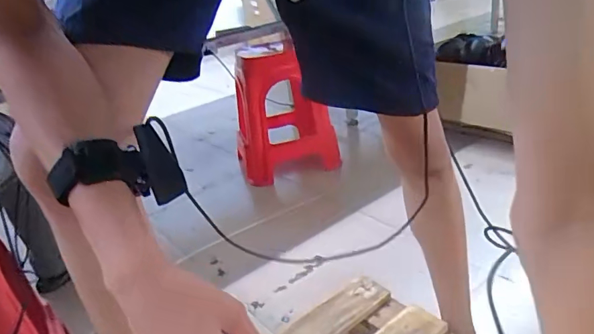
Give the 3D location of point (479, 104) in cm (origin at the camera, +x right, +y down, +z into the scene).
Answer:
(69.5, -23.9, 174.4)

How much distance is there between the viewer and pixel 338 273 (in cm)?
121.2

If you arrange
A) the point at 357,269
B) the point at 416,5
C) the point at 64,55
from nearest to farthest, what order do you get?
the point at 64,55
the point at 416,5
the point at 357,269

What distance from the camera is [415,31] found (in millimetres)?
594

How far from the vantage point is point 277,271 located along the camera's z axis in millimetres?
1190

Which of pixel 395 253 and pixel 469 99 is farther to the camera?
pixel 469 99

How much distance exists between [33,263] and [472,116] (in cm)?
153.1

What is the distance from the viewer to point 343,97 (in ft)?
2.124

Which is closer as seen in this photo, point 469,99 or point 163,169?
point 163,169

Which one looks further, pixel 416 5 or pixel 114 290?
pixel 416 5

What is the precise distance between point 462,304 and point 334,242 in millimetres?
533

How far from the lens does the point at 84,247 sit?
1.590 ft

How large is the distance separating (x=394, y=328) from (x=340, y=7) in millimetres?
562

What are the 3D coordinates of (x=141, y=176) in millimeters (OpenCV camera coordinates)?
(-131, 8, 386)

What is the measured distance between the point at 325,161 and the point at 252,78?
0.409 m

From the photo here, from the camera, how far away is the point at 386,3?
57.6cm

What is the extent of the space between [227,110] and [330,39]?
66.83 inches

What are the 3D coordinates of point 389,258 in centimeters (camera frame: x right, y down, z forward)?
(25.0, 24.8, 123.9)

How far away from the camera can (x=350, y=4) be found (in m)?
0.587

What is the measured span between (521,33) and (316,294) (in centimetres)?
100.3

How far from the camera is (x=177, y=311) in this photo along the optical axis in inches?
13.37

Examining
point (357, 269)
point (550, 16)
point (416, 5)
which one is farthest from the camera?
point (357, 269)

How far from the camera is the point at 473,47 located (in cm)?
173.8
